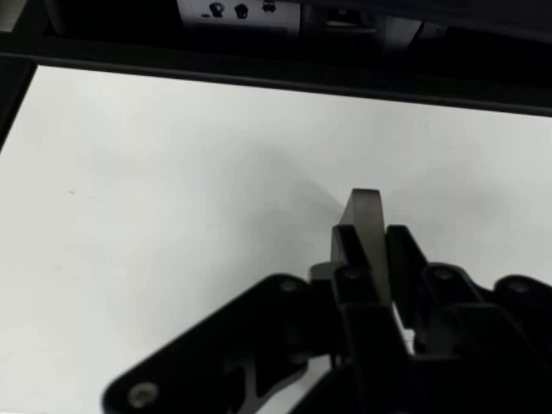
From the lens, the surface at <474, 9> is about 23.4 centimetres away.
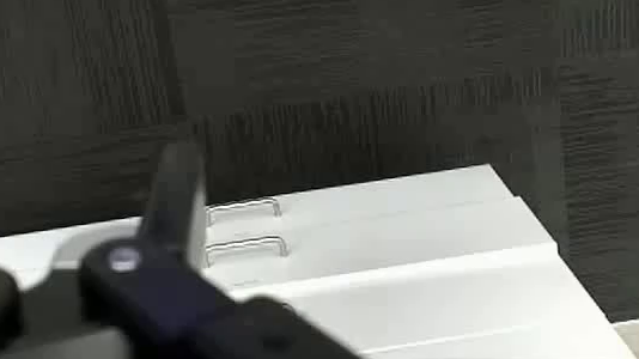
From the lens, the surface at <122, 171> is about 144.7 centimetres away.
